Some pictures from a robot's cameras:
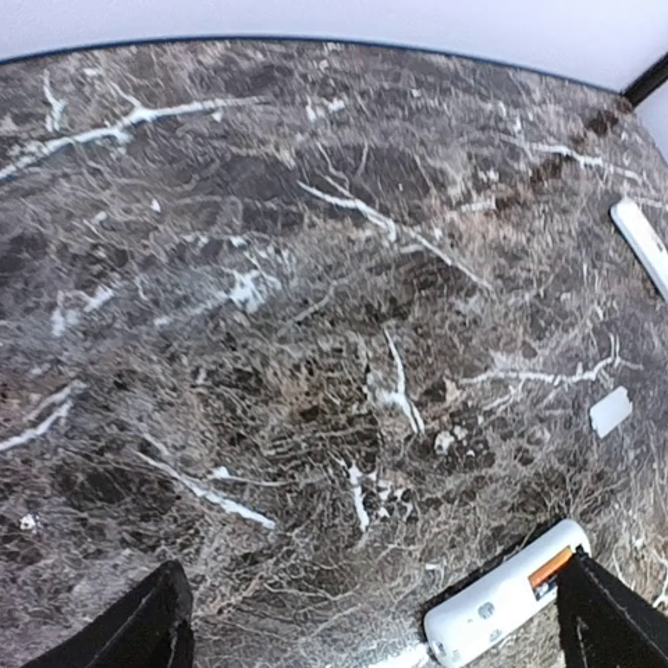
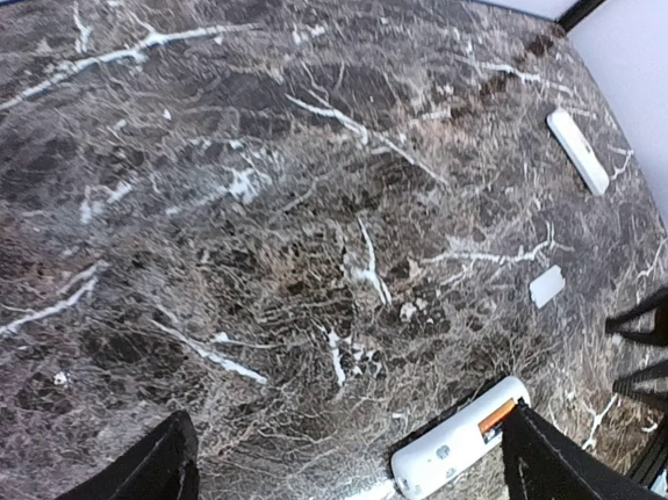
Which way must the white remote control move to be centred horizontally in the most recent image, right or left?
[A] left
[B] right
[A] left
